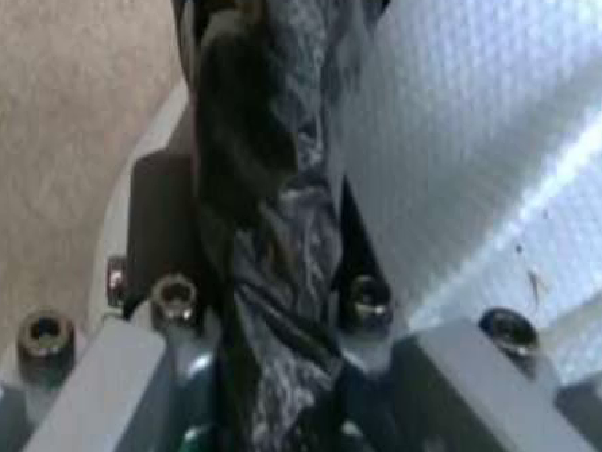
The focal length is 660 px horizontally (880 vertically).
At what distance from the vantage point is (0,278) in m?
0.306

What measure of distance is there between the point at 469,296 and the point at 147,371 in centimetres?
10.0

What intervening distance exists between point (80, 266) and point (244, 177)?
26.2cm

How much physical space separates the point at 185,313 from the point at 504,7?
0.311 feet

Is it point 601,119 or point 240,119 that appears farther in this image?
point 601,119

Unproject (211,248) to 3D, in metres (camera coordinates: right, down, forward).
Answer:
(-0.014, 0.003, 0.098)

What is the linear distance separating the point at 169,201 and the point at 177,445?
32mm

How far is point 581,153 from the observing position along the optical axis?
0.505 ft

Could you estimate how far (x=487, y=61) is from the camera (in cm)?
15.6

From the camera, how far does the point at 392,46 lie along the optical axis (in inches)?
6.34

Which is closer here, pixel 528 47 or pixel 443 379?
pixel 443 379

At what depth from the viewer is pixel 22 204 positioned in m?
0.316

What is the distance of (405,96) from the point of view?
0.163 meters

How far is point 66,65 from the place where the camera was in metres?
0.337

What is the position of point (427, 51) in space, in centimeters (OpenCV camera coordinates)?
(2.8, -3.1, 15.9)

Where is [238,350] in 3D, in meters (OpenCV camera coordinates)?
(-0.009, 0.013, 0.092)

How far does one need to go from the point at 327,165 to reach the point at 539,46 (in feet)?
0.250

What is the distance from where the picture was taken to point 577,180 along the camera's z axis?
15.5 cm

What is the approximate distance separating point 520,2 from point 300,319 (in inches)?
3.46

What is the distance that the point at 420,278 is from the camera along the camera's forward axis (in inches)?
6.59

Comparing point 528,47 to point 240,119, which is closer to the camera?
point 240,119
